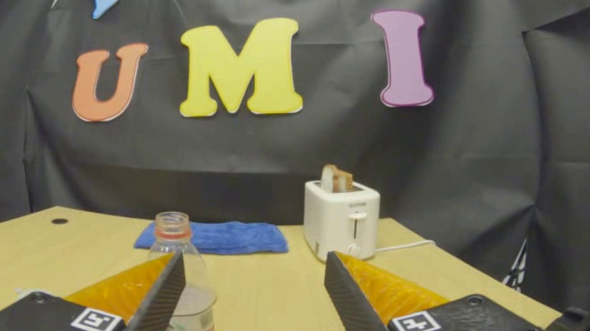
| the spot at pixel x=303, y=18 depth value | 72.1 cm |
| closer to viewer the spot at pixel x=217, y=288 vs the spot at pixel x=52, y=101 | the spot at pixel x=217, y=288 |
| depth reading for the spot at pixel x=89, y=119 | 76.8 cm |
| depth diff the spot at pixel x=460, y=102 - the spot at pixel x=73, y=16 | -11.3 cm |
